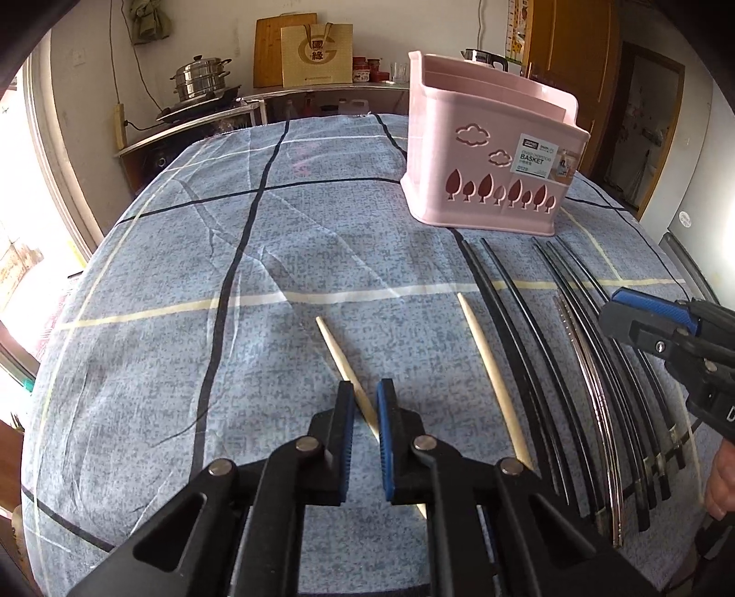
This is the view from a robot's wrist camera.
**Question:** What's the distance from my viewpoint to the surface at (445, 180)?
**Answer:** The camera is 18.8 centimeters from the surface at (445, 180).

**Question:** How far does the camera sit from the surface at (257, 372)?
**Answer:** The depth is 13.2 centimeters.

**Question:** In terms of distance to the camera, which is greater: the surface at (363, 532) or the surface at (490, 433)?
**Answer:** The surface at (490, 433) lies farther out.

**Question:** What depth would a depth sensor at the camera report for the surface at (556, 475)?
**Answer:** 9.7 centimeters.

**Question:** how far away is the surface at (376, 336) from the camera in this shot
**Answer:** Roughly 14.6 centimeters.

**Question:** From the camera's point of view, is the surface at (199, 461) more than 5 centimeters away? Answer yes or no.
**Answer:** Yes

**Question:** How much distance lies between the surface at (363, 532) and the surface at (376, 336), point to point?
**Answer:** I'd say 9.5 centimeters.

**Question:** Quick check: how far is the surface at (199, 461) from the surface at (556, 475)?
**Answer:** The distance is about 17.0 centimeters.

